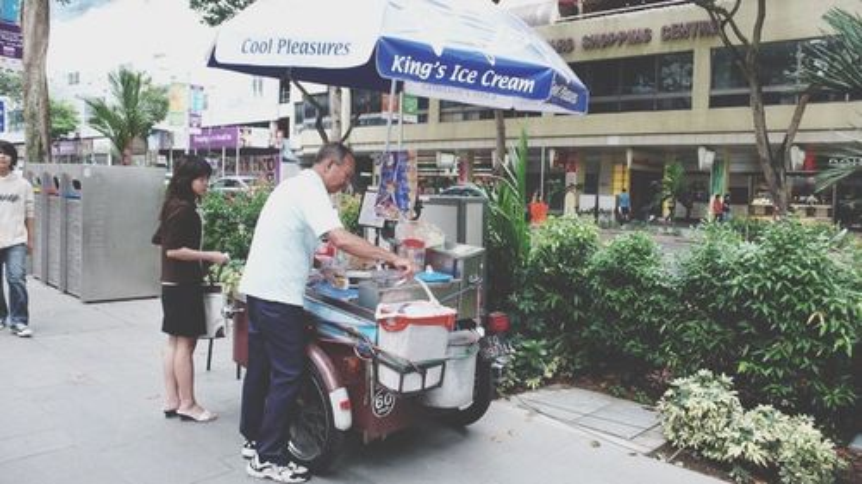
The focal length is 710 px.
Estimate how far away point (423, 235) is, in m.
4.691
